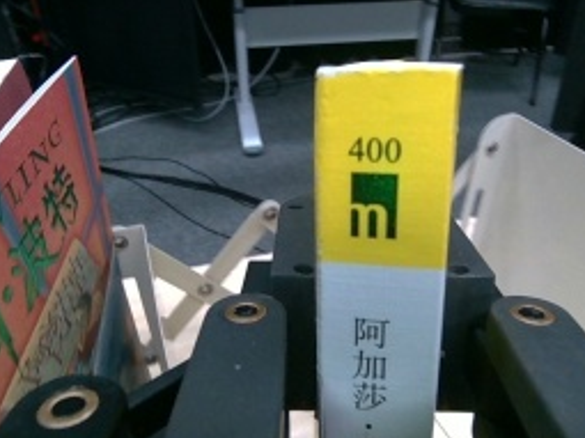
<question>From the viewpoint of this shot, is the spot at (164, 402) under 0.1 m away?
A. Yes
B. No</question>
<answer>A</answer>
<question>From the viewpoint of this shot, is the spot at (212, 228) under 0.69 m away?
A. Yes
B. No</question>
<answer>B</answer>
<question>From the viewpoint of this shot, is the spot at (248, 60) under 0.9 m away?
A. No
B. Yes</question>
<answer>A</answer>
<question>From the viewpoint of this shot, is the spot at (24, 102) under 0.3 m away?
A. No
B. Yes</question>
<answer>B</answer>
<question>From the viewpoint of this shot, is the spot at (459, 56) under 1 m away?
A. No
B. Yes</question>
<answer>A</answer>
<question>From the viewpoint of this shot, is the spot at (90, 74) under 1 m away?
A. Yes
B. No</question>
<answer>B</answer>
